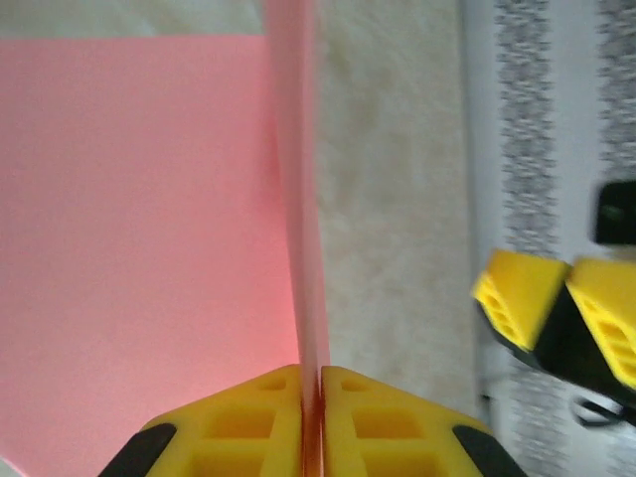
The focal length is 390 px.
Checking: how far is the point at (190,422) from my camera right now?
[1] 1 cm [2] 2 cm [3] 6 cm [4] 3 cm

[3] 6 cm

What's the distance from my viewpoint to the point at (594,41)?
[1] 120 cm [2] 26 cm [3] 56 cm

[3] 56 cm

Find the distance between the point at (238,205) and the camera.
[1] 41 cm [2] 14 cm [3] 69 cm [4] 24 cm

[4] 24 cm

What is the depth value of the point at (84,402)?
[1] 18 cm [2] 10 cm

[1] 18 cm

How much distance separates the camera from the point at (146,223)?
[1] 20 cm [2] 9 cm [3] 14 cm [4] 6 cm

[1] 20 cm

